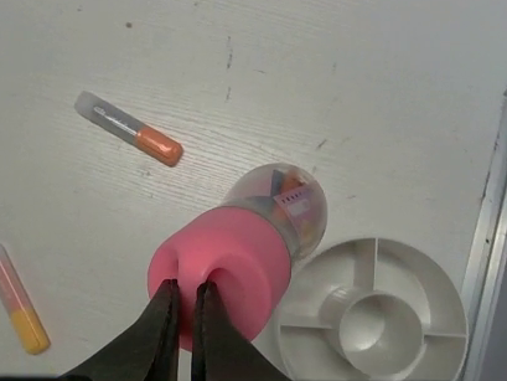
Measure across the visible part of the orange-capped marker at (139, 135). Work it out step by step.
Actual size ≈ 12.2 cm
Endpoints: (77, 99), (180, 158)
Size in pixels = sqrt((180 - 77)^2 + (158 - 99)^2) = 119 px
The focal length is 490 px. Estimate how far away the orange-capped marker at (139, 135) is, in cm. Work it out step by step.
Distance from the camera = focal length * actual size / size in pixels = 490 * 12.2 / 119 = 50.2 cm
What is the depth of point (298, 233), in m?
0.20
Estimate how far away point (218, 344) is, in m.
0.09
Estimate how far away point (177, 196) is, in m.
0.49
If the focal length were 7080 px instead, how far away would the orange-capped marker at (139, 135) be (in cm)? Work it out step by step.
Distance from the camera = focal length * actual size / size in pixels = 7080 * 12.2 / 119 = 725.8 cm
